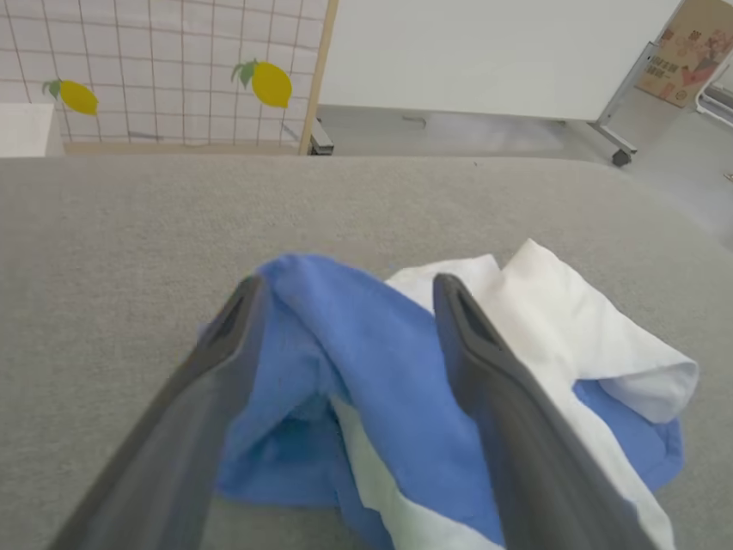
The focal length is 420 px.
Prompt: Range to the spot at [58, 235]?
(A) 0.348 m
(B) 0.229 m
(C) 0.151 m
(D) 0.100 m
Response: B

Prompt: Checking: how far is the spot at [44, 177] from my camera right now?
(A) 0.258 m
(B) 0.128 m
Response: A

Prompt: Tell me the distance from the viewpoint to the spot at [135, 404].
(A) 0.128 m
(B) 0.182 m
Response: B

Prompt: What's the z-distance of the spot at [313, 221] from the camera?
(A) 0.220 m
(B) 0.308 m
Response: B

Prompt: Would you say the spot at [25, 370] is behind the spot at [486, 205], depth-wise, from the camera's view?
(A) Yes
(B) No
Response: B

